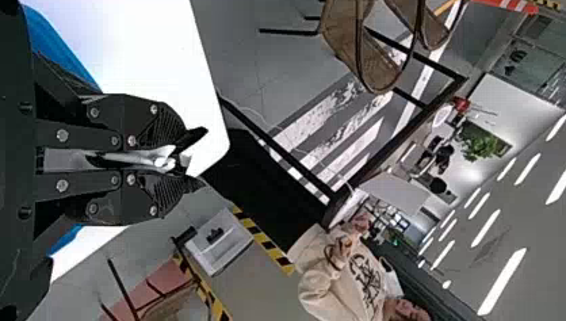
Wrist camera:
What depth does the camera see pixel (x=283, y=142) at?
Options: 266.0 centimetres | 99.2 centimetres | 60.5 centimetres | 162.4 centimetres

266.0 centimetres

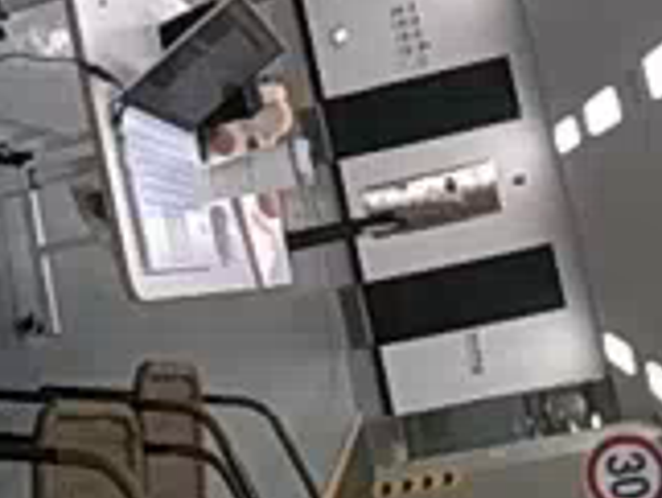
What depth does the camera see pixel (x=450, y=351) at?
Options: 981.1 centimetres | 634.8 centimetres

981.1 centimetres

